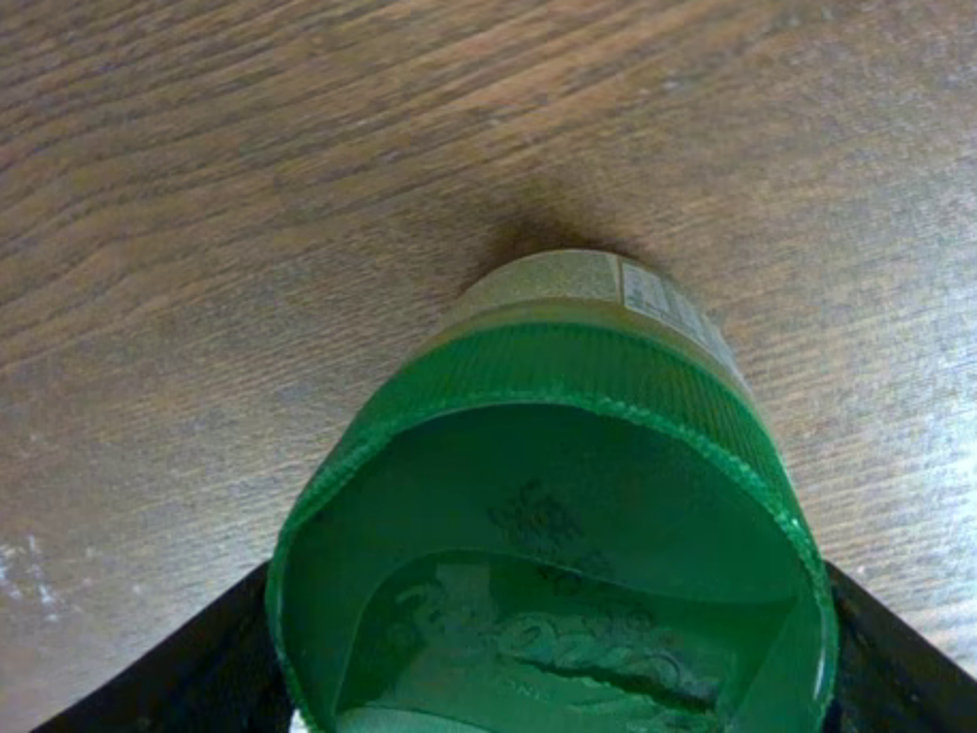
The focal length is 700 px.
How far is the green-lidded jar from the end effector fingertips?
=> ~0.011 m
